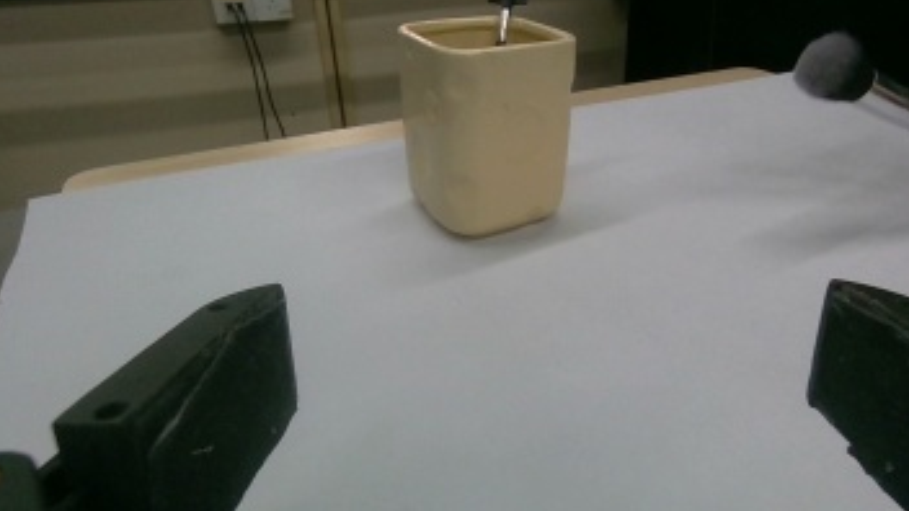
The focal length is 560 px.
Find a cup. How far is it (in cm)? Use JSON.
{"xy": [486, 94], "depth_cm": 28.2}
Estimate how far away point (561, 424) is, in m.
0.219
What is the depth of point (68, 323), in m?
0.267
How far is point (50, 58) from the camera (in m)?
1.136
